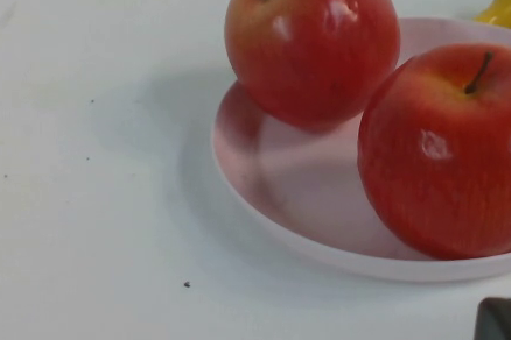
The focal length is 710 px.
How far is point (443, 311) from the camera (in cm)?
26.9
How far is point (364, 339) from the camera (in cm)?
26.2
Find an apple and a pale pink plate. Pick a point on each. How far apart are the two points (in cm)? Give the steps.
Apple: at (471, 139), depth: about 23.5 cm
Pale pink plate: at (295, 179), depth: about 32.5 cm
Difference in the image plane: about 5.4 cm
Depth difference = 32.5 - 23.5 = 9.0 cm
Straight-line distance = sqrt(difference in the image plane^2 + depth difference^2) = sqrt(5.4^2 + 9.0^2) = 10.5 cm
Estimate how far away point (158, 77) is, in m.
0.402
